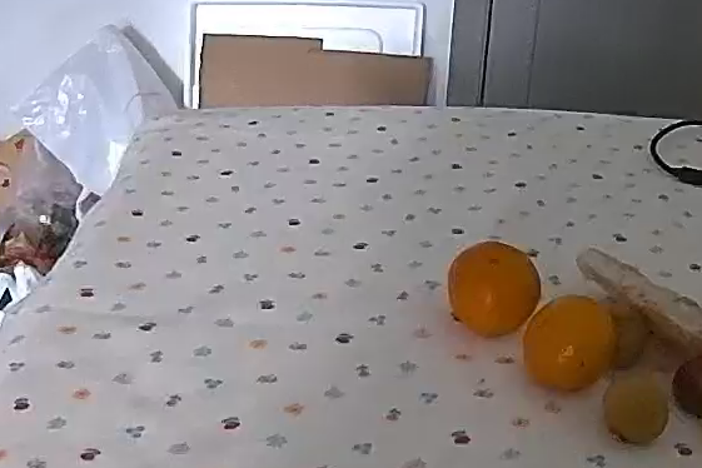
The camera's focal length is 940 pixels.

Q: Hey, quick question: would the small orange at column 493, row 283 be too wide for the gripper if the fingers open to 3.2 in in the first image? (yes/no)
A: no
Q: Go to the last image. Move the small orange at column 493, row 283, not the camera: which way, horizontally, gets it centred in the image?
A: left
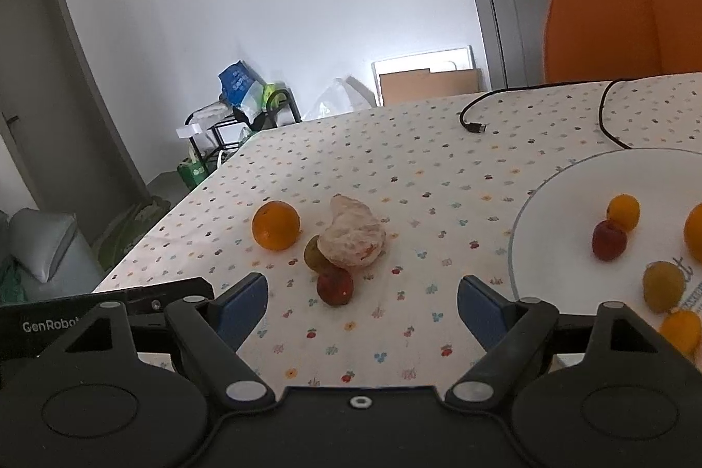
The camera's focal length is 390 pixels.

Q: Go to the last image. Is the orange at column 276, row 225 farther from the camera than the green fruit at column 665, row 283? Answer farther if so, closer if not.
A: farther
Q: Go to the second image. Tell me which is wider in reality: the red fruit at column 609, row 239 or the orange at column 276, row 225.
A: orange
